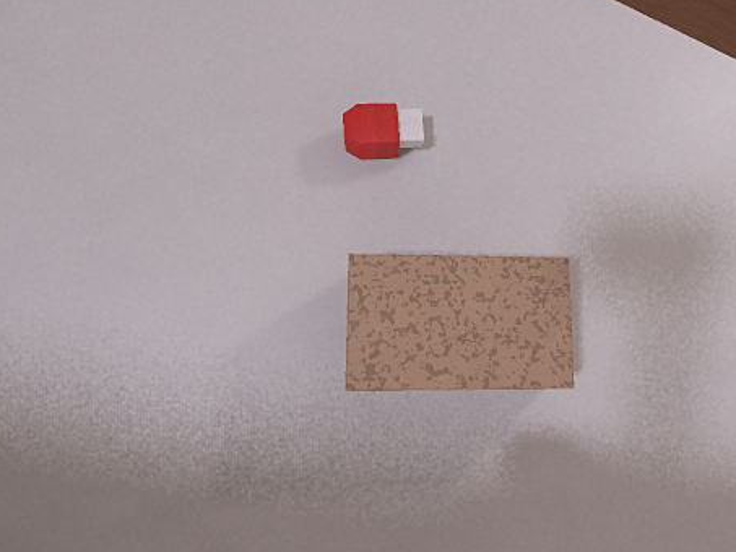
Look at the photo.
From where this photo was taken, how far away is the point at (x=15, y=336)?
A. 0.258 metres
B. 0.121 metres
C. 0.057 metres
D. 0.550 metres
A

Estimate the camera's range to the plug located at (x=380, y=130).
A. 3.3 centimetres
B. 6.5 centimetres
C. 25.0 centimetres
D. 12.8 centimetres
C

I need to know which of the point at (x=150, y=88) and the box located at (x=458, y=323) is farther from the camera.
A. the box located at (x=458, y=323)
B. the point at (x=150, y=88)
B

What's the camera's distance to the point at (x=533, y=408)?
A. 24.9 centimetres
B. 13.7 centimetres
A

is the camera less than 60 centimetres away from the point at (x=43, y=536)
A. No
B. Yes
B

